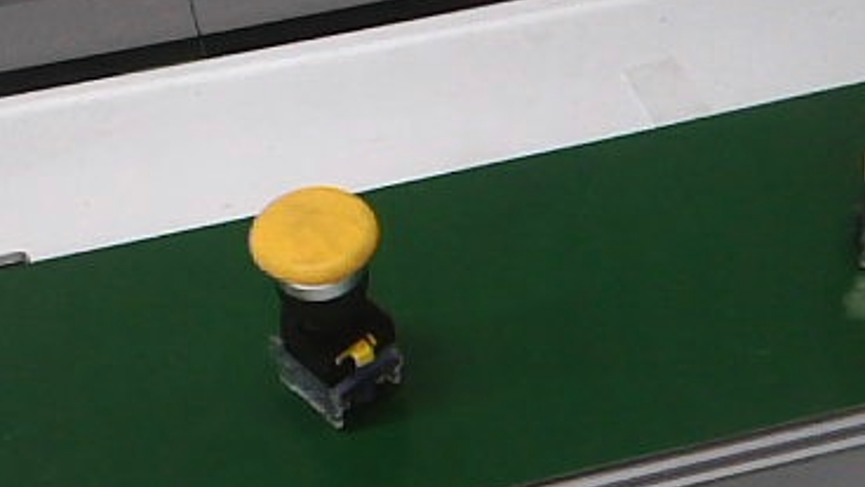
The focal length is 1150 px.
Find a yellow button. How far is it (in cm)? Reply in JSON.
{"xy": [311, 238], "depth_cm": 33.2}
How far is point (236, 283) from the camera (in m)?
0.427
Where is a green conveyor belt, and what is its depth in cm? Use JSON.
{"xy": [50, 429], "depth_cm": 39.1}
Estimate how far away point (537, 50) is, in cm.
61.2
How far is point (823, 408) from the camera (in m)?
0.373
